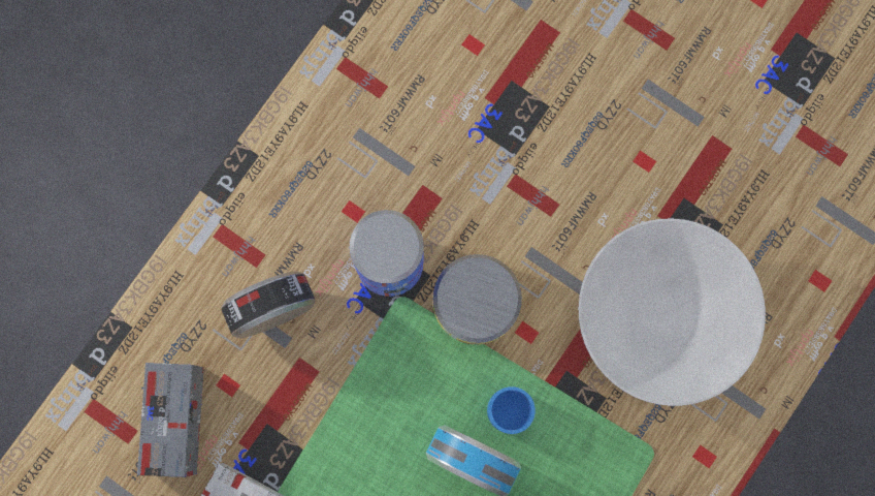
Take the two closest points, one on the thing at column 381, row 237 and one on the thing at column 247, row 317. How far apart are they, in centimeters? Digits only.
4.6

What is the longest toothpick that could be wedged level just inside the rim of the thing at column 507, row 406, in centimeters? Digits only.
3.8

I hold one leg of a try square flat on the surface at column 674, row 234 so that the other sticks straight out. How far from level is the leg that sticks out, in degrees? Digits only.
41

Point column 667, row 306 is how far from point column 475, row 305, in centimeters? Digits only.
19.4

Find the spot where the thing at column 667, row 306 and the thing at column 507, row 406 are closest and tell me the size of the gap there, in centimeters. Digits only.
7.0

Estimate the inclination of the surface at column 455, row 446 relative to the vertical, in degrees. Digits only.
59

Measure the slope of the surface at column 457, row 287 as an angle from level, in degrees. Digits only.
0

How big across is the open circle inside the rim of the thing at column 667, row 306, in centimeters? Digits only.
17.1

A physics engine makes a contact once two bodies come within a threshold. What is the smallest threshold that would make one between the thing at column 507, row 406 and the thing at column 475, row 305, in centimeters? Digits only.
4.6

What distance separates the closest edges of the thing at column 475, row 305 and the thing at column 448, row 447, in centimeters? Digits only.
8.2

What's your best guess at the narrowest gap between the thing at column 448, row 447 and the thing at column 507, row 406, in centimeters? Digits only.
1.8

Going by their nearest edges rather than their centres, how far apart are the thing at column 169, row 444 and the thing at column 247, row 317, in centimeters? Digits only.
4.3

